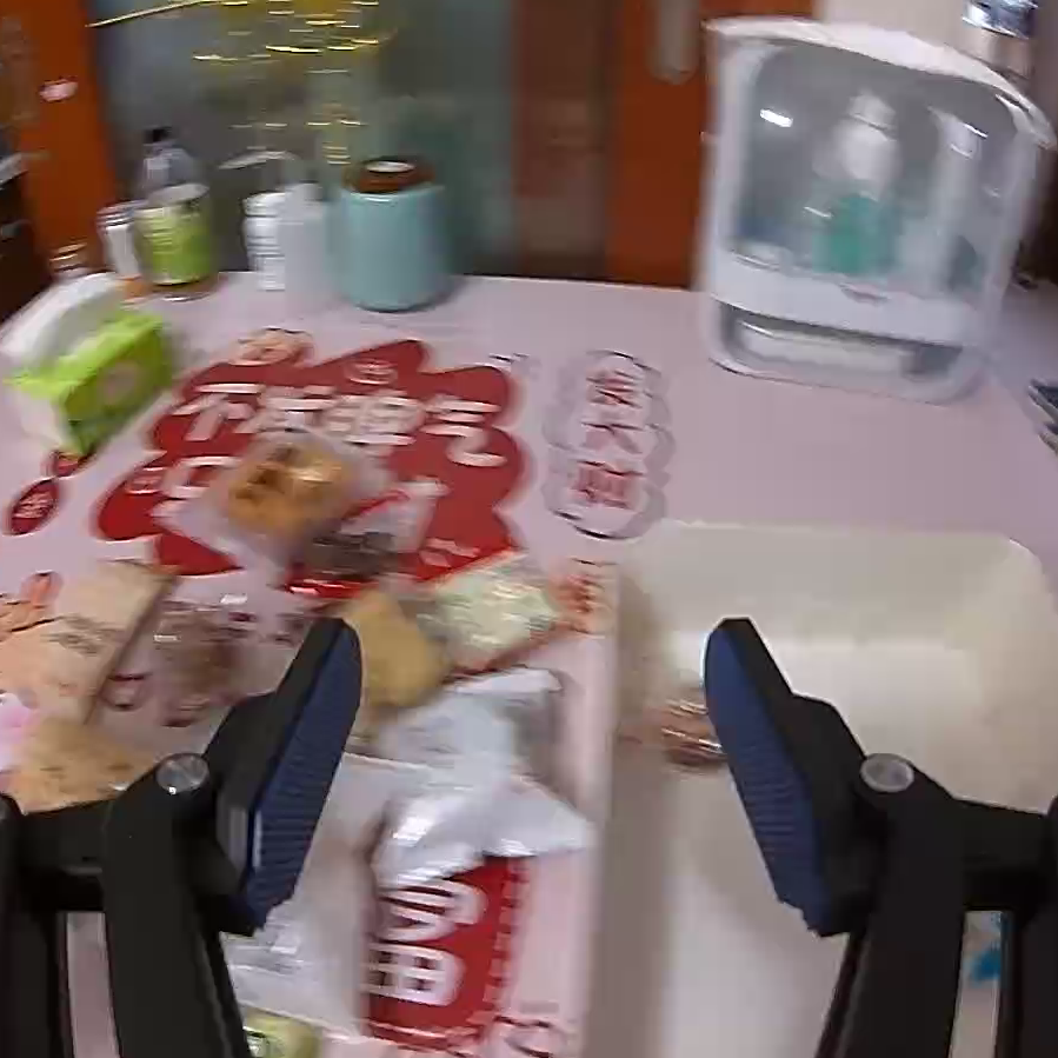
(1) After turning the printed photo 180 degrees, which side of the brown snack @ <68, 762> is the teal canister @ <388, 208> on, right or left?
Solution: left
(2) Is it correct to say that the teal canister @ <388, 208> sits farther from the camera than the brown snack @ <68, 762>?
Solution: yes
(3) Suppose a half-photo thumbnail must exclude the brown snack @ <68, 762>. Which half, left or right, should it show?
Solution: right
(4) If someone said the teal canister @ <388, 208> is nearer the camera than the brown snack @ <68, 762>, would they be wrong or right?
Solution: wrong
